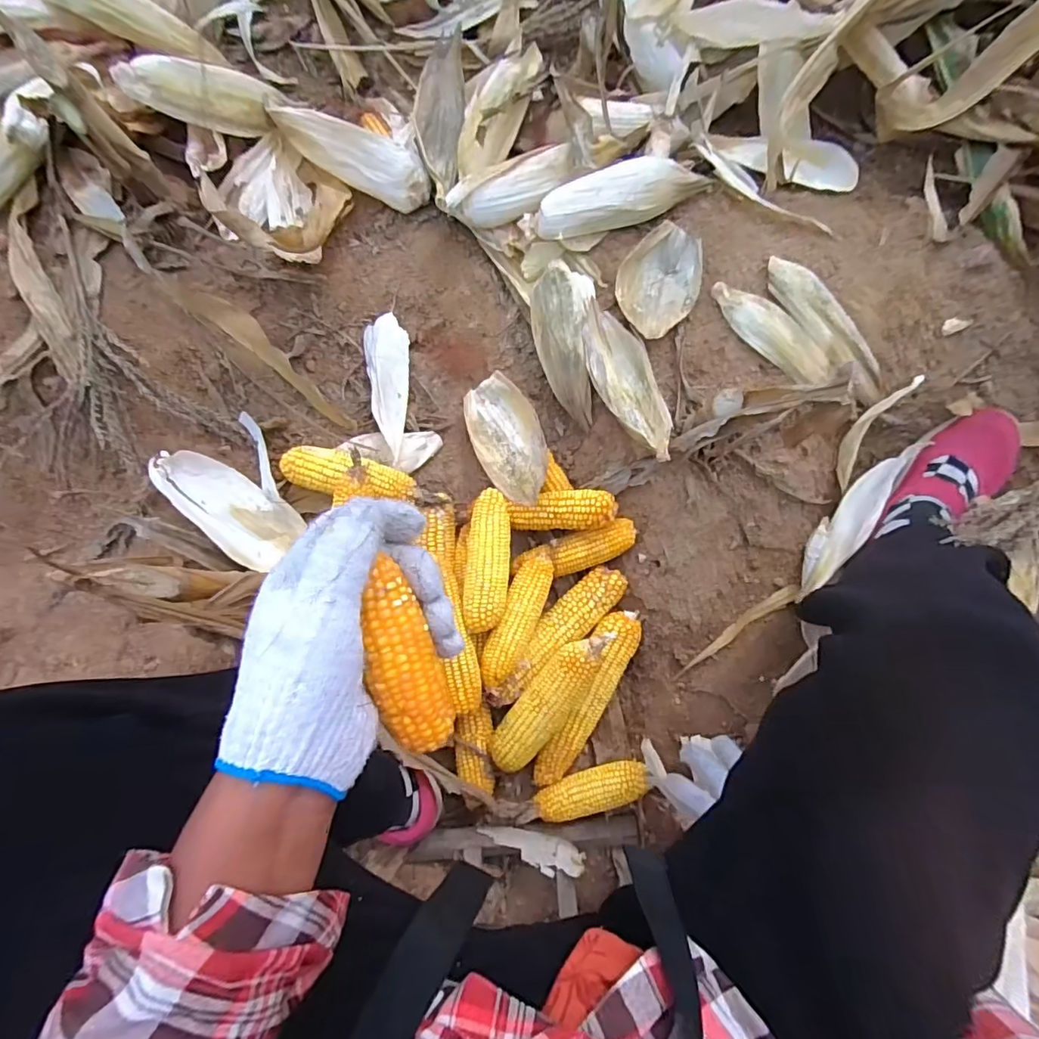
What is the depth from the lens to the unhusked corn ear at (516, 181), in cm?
69.4
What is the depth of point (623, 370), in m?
0.608
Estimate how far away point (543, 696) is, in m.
0.581
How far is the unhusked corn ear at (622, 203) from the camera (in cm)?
68.6
